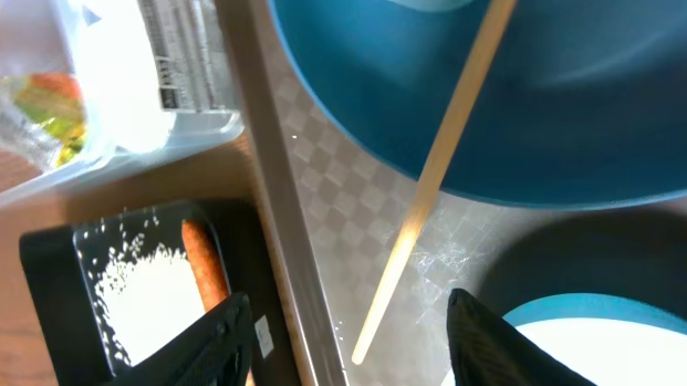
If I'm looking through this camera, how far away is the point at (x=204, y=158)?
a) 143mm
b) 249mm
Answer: b)
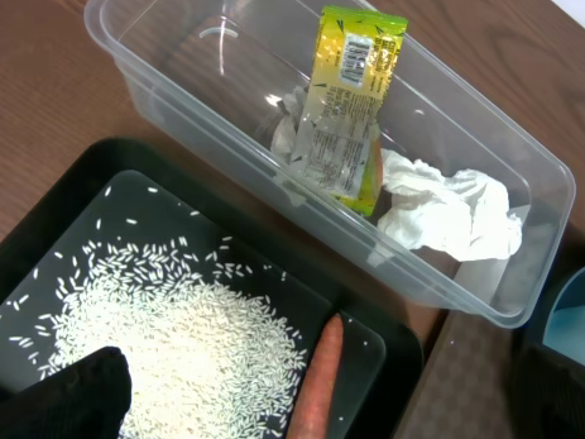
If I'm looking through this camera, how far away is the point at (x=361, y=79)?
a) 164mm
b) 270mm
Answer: b)
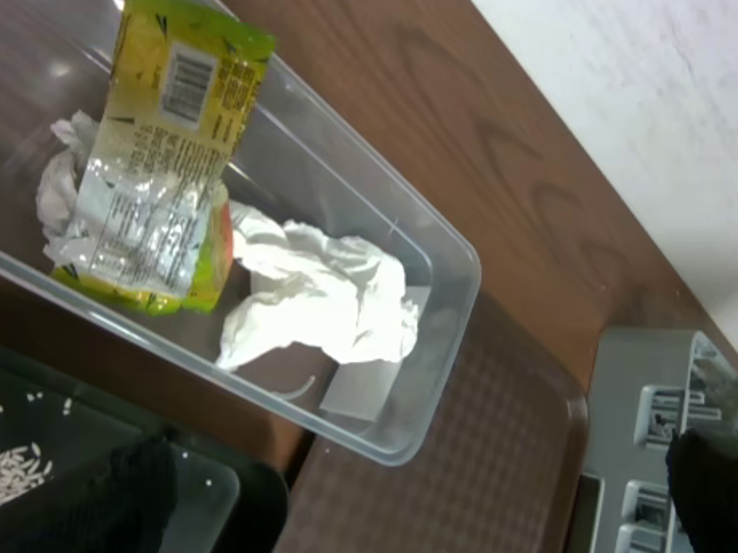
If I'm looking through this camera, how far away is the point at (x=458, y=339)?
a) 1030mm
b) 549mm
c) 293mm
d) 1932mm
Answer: c)
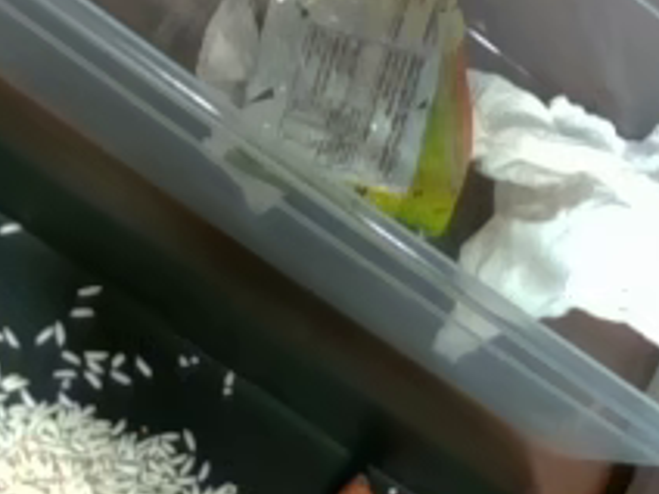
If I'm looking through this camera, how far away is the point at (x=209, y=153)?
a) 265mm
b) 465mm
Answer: a)
